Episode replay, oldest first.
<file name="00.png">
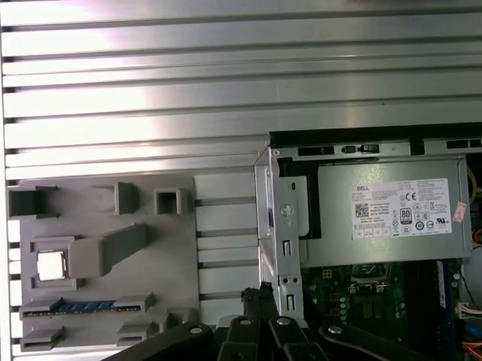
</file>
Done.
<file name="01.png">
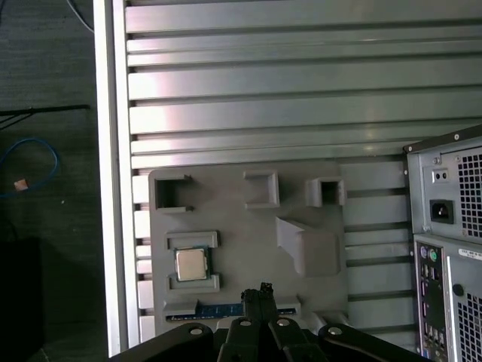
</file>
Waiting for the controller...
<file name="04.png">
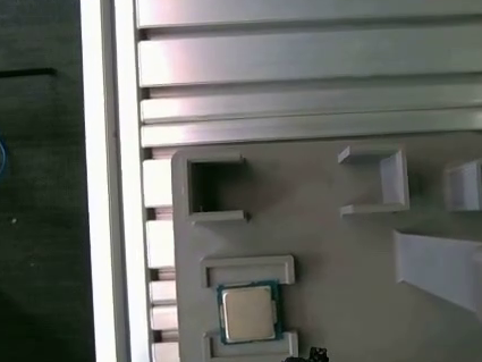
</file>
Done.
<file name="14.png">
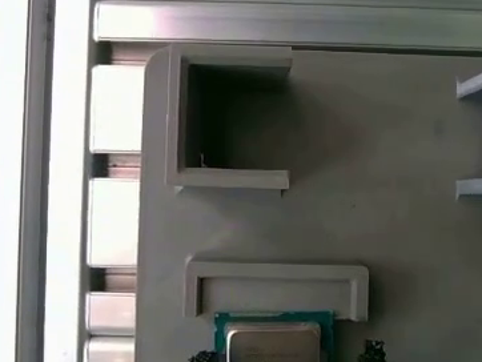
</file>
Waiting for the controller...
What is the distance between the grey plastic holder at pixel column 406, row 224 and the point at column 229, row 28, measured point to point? My estimate is 3.6 inches.
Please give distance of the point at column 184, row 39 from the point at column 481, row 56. My estimate is 4.2 inches.
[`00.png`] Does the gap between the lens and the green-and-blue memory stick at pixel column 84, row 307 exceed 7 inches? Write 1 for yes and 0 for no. 1
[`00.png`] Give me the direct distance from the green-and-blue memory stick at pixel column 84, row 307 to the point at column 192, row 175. Straight line: 8.1 inches.
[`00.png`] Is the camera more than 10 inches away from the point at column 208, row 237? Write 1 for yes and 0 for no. 1
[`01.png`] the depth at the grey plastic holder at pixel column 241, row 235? That's 13.2 inches.
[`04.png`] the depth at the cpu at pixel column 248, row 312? Maybe 10.7 inches.
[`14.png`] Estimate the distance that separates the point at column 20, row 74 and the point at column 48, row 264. 2.7 inches
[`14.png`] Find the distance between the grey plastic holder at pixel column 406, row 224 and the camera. The grey plastic holder at pixel column 406, row 224 sits about 7.0 inches away.
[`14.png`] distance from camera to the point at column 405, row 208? It's 7.0 inches away.
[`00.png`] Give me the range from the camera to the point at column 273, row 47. It's about 15.3 inches away.
